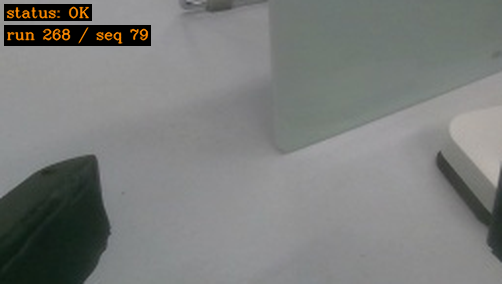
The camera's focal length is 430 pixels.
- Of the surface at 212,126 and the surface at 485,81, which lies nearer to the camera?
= surface at 212,126
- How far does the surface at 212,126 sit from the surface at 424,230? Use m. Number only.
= 0.108
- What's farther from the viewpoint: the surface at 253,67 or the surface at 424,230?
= surface at 253,67
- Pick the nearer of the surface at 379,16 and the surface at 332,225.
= surface at 332,225
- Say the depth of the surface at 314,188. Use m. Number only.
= 0.189
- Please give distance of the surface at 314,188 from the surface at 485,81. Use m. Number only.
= 0.170
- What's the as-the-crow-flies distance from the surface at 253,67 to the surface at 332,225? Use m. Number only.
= 0.118
